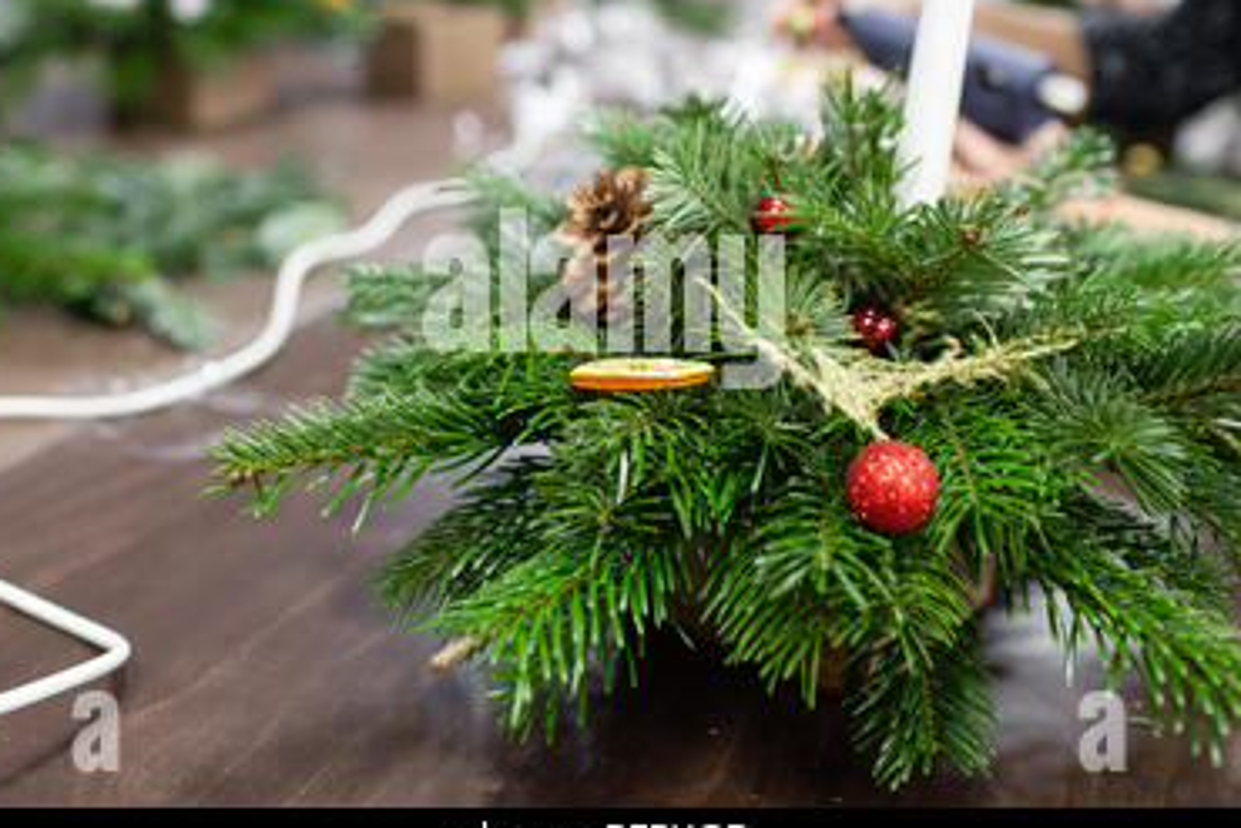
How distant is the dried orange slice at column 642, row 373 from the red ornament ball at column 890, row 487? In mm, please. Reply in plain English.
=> distance from the red ornament ball at column 890, row 487 to the dried orange slice at column 642, row 373 is roughly 95 mm
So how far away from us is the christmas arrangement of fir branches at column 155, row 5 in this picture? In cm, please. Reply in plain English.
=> The camera is separated from the christmas arrangement of fir branches at column 155, row 5 by 151.1 cm.
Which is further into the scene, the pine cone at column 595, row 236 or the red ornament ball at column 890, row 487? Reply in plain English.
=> When the pine cone at column 595, row 236 and the red ornament ball at column 890, row 487 are compared by camera distance, the farther is the pine cone.
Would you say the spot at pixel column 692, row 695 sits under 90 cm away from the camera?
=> Yes
